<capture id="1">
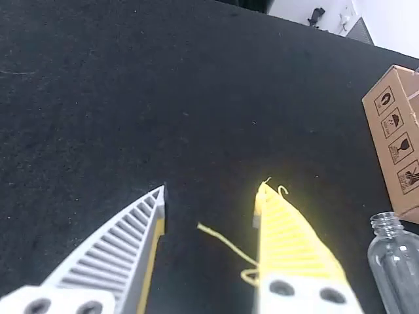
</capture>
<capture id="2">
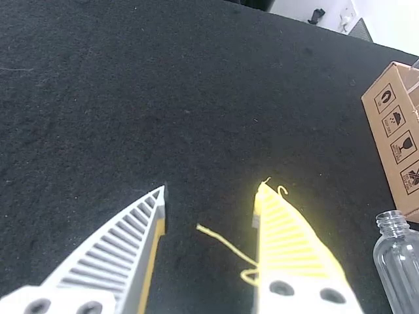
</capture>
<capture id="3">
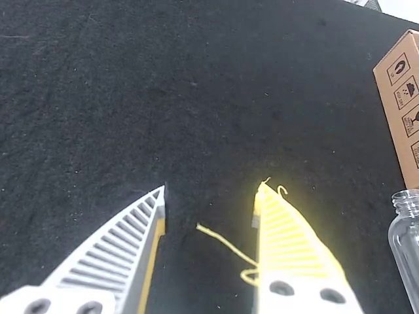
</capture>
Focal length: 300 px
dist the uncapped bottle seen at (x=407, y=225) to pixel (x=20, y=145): 26.1 centimeters
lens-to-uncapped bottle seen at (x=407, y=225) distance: 20.4 centimeters
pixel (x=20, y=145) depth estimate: 18.9 centimeters
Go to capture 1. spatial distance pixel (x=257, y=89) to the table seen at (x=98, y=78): 15.5 centimeters
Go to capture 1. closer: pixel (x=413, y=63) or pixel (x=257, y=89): Pixel (x=257, y=89)
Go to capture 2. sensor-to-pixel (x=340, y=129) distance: 29.4 centimeters
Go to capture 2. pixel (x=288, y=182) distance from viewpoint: 24.2 centimeters
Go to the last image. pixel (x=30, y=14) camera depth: 24.8 centimeters
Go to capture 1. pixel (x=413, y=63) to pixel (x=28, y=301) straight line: 50.9 centimeters
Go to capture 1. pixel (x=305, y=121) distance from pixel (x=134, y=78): 17.2 centimeters
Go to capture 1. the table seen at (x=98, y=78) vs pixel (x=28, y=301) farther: The table seen at (x=98, y=78)
